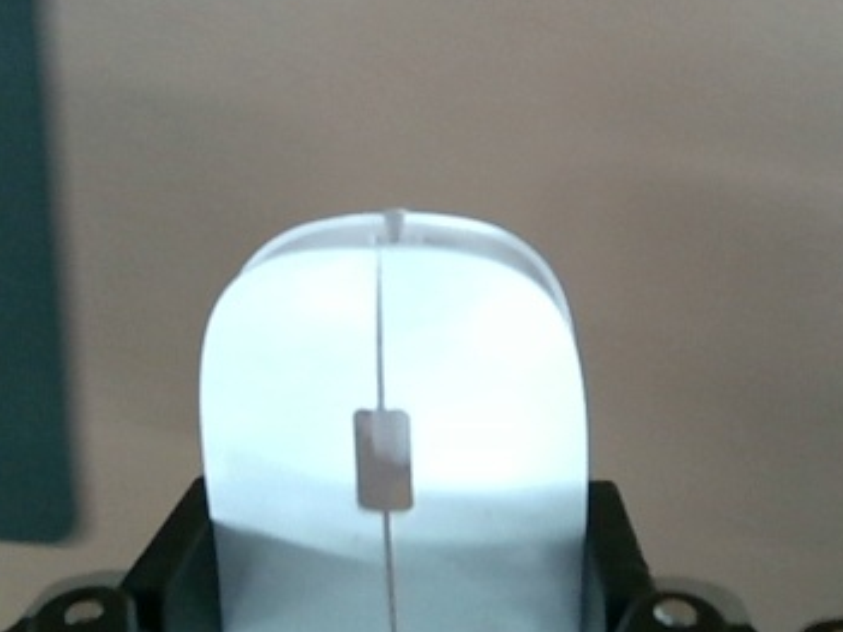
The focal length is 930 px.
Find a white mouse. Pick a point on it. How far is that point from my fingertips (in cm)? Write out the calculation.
Where the fingertips would meet: pixel (403, 554), depth ≈ 16.4 cm
White mouse: pixel (392, 414), depth ≈ 13.0 cm
Ahead = object depth − fingertip depth = 13.0 − 16.4 = -3.4 cm
Right of the fingertips ≈ 0.1 cm
Down from the fingertips ≈ -3.3 cm
Distance = √(ahead² + right² + down²) = √((-3.4)² + 0.1² + (-3.3)²) = 4.7 cm
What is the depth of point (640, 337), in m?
0.306
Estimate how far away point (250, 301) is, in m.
0.130
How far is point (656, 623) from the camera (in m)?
0.112
